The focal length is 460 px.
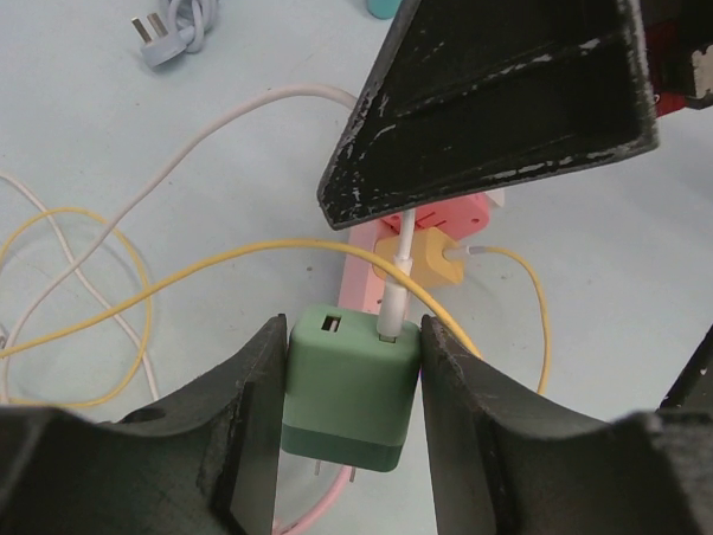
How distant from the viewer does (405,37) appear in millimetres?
103

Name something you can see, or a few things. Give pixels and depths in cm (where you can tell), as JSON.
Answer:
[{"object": "green charger cube", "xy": [348, 390], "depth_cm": 13.3}, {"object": "yellow plug", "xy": [423, 257], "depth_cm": 27.2}, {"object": "white cable", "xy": [396, 295]}]

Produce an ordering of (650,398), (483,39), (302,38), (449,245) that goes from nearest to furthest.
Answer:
(483,39), (449,245), (650,398), (302,38)

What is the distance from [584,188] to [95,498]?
1.299ft

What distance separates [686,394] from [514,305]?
12.9 centimetres

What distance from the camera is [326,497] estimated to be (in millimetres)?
273

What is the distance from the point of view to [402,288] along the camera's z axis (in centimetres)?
13.6

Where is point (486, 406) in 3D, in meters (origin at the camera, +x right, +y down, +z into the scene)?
(0.022, 0.023, 0.078)

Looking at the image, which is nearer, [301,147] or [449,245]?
[449,245]

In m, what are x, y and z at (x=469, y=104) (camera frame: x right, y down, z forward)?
(0.026, -0.038, 0.107)

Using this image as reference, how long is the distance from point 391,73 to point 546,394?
0.899 feet

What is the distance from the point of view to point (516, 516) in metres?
0.060

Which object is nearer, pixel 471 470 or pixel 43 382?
pixel 471 470

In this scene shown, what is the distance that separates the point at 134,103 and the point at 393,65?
14.60 inches

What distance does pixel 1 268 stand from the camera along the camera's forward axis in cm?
34.7

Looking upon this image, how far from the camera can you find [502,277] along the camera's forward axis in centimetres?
34.4

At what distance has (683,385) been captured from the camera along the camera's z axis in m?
0.315

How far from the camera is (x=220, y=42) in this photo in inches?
16.78
